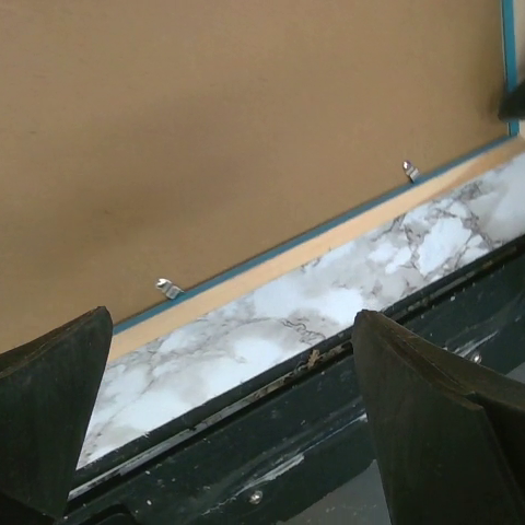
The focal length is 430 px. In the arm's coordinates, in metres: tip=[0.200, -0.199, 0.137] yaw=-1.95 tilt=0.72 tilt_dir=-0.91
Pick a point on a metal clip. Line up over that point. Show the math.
Metal clip: pixel (165, 284)
Going straight down, the gripper lands at: (160, 250)
Error right in the image ≈ 0.002 m
Error up in the image ≈ -0.022 m
Image right, in the arm's axes = (cos(yaw), sin(yaw)) = (cos(-1.95), sin(-1.95)) = (-0.370, -0.929)
Image up, in the arm's axes = (-sin(yaw), cos(yaw)) = (0.929, -0.370)
Move = error right · image right + error up · image up = 0.002 · (-0.370, -0.929) + (-0.022) · (0.929, -0.370) = (-0.021, 0.006) m
Target = tip + move = (0.200, -0.199) + (-0.021, 0.006) = (0.179, -0.193) m
Distance to move = √((-0.021)² + 0.006²) = 0.022 m
Lined up already (within 0.02 m)? 0.022 ≥ 0.02, so no
